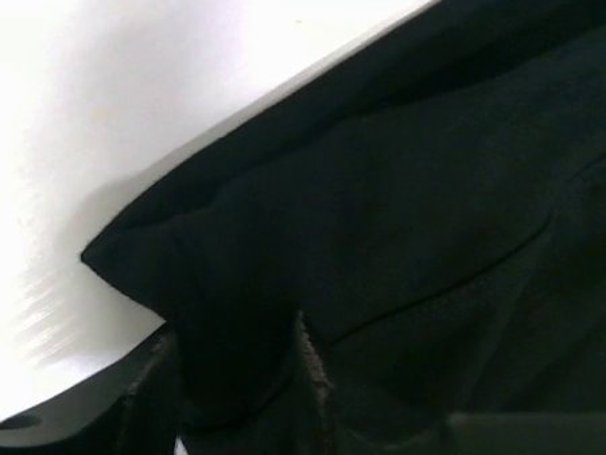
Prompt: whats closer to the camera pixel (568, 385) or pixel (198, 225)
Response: pixel (198, 225)

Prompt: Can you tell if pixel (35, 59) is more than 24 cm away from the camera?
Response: no

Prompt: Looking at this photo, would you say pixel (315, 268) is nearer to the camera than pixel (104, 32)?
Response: no

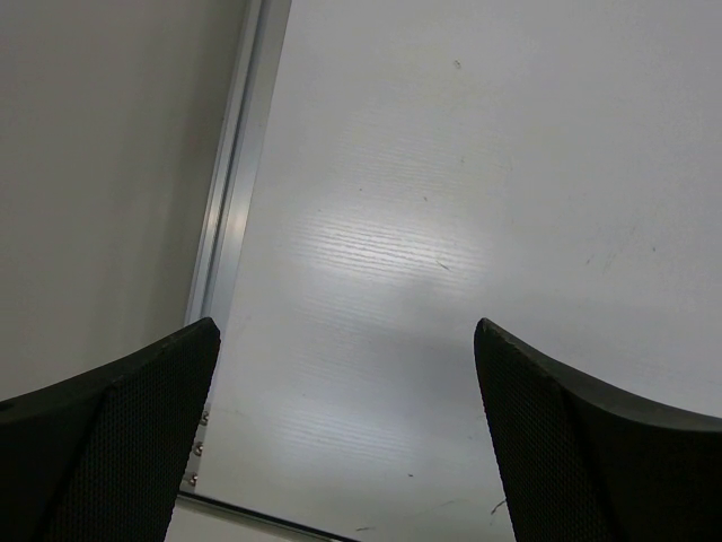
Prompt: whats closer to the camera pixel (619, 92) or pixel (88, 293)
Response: pixel (619, 92)

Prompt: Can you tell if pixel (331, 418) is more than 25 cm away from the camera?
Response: yes

